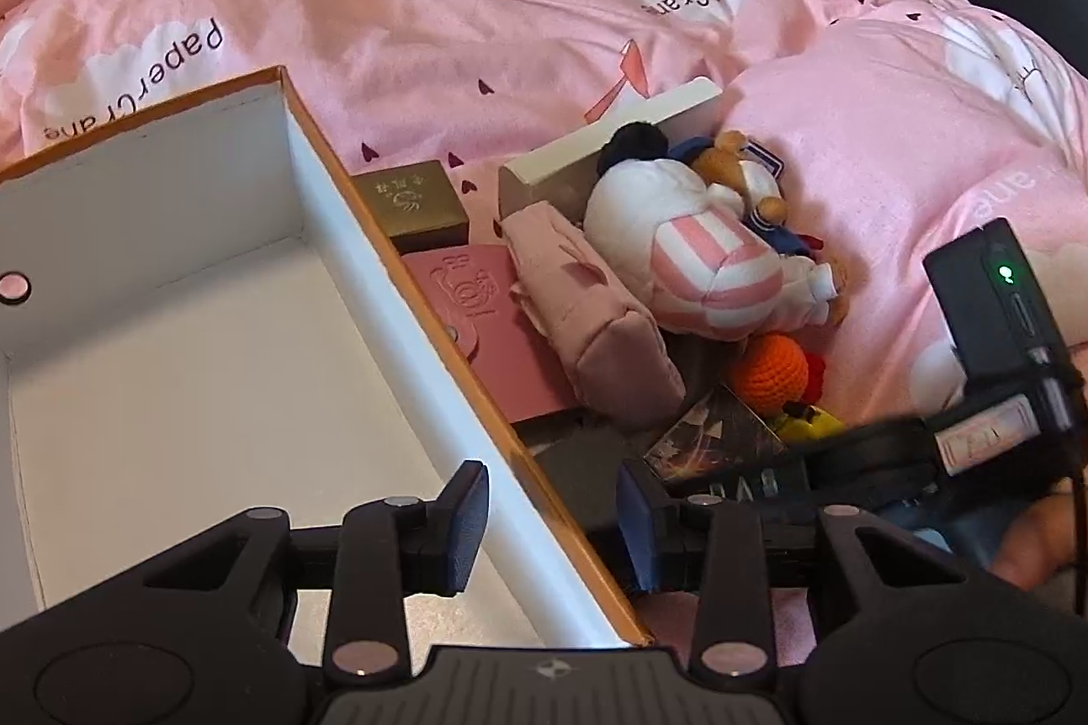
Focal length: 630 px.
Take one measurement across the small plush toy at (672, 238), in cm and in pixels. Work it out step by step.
Actual size ≈ 12.2 cm
Endpoints: (599, 180), (790, 331)
Size in the image = √((790 - 599)² + (331 - 180)²) = 243 px
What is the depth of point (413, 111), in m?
0.40
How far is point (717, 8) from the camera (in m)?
0.56
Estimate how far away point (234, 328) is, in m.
0.31
